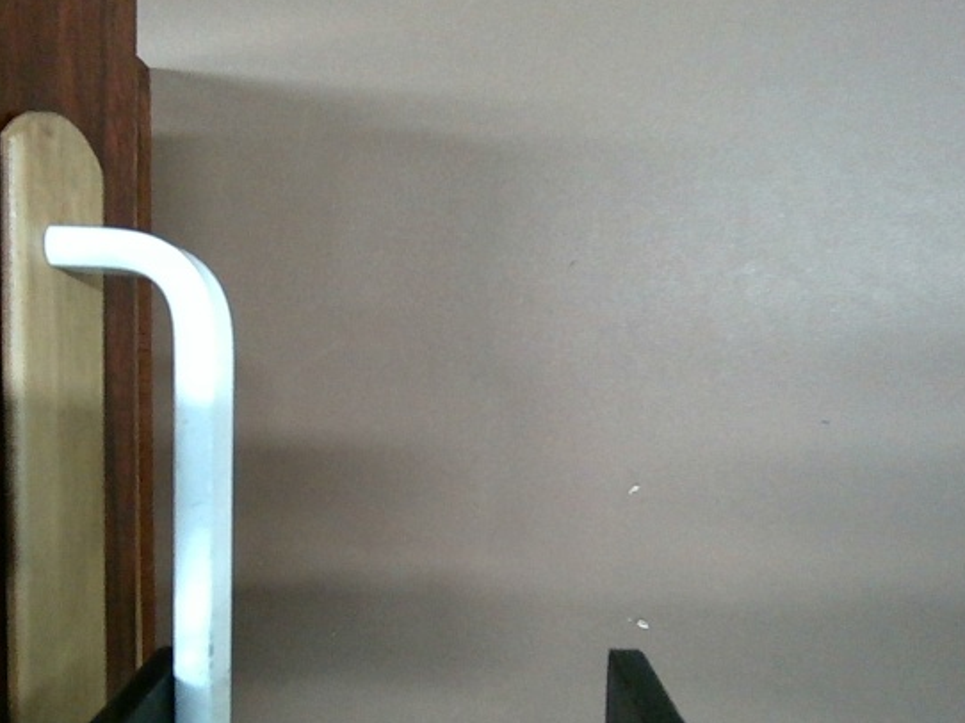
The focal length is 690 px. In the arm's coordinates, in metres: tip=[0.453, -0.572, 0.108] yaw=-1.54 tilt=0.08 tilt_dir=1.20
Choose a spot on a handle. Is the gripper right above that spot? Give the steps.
Handle: pixel (203, 522)
Spot straight below the gripper: (442, 562)
Offset right in the image ≈ -0.032 m
Offset up in the image ≈ 0.047 m
Image right, in the arm's axes = (cos(yaw), sin(yaw)) = (cos(-1.54), sin(-1.54)) = (0.031, -1.000)
Image up, in the arm's axes = (-sin(yaw), cos(yaw)) = (1.000, 0.031)
Move = offset right × image right + offset up × image up = -0.032 × (0.031, -1.000) + 0.047 × (1.000, 0.031) = (0.046, 0.033) m
Goal = tip + move = (0.453, -0.572) + (0.046, 0.033) = (0.499, -0.539) m
Length of the move = √(0.046² + 0.033²) = 0.057 m
Lined up (within 0.02 m)? 0.057 ≥ 0.02, so no
